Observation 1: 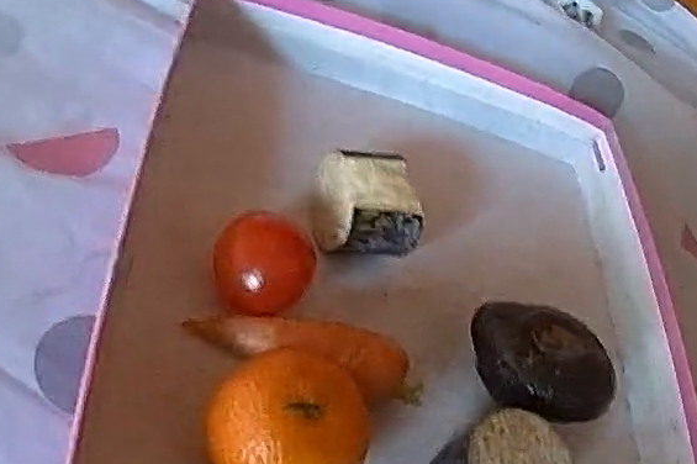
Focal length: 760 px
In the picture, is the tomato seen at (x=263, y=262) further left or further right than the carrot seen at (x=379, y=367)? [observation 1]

Left.

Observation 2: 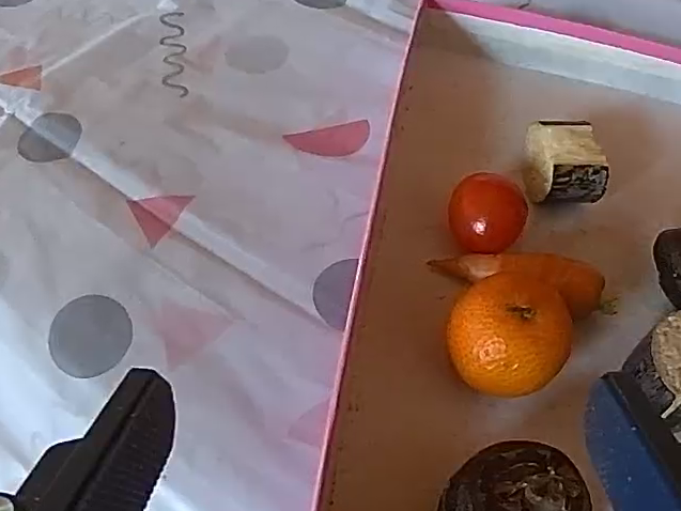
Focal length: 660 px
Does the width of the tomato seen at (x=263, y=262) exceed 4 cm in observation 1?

Nope.

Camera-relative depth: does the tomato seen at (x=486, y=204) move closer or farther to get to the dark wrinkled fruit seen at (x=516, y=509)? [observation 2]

Closer.

